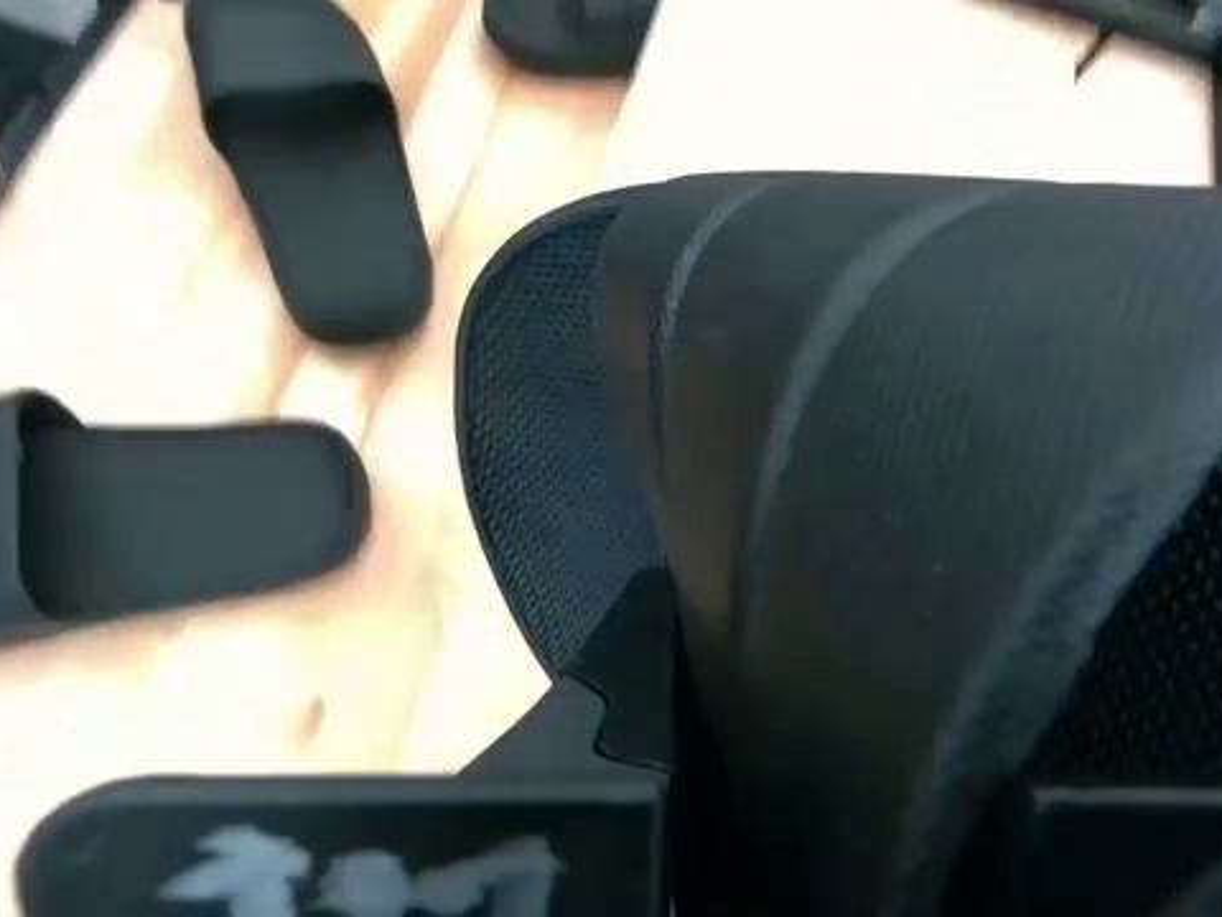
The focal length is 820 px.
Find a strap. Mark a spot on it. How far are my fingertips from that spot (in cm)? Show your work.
Where the fingertips would meet: pixel (692, 601), depth ≈ 10.9 cm
Strap: pixel (276, 47), depth ≈ 44.6 cm
Ahead = object depth − fingertip depth = 44.6 − 10.9 = 33.7 cm
Right of the fingertips ≈ -19.6 cm
Down from the fingertips ≈ -24.6 cm
Distance = √(ahead² + right² + down²) = √(33.7² + (-19.6)² + (-24.6)²) = 46.1 cm
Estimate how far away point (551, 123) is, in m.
0.525
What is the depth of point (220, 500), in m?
0.393
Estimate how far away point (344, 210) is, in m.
0.449
